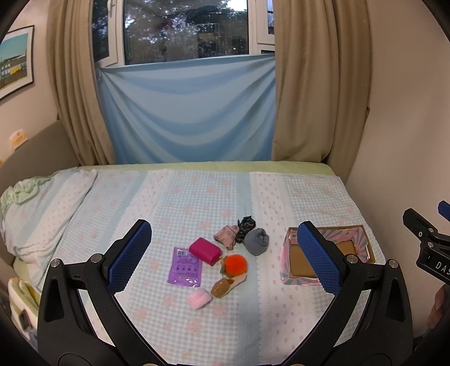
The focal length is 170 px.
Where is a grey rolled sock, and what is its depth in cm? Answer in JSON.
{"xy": [256, 241], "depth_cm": 56.1}
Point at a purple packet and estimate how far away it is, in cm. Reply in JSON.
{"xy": [184, 267], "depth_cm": 55.0}
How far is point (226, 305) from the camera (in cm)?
43.2
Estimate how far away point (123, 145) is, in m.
1.121
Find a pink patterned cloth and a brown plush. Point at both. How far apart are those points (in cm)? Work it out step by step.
Pink patterned cloth: pixel (226, 235), depth ≈ 61.3 cm
Brown plush: pixel (223, 286), depth ≈ 45.6 cm
Gap in the image plane ≈ 12.1 cm
Depth gap = 61.3 - 45.6 = 15.7 cm
Distance = √(gap in the image plane² + depth gap²) = √(12.1² + 15.7²) = 19.8 cm
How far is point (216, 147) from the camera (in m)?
1.142
